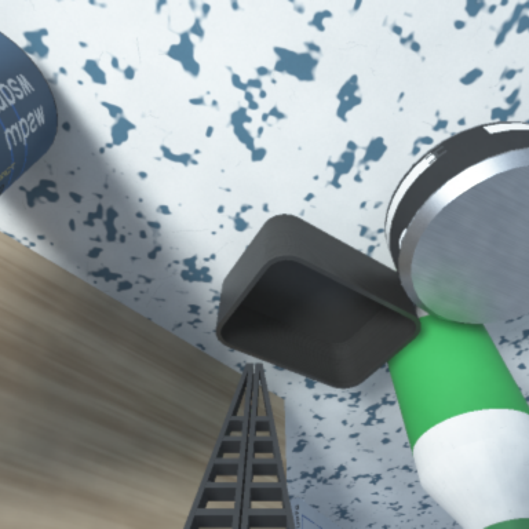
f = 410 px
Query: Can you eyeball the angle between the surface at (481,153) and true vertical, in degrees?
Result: Around 1 deg
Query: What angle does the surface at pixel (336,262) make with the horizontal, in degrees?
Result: Around 90 deg
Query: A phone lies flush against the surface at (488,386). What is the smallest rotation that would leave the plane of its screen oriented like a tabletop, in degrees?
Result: Around 90 deg
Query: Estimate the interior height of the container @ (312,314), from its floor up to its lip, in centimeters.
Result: Around 2.9 cm
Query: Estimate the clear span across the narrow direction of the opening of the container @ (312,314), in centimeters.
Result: Around 5.7 cm
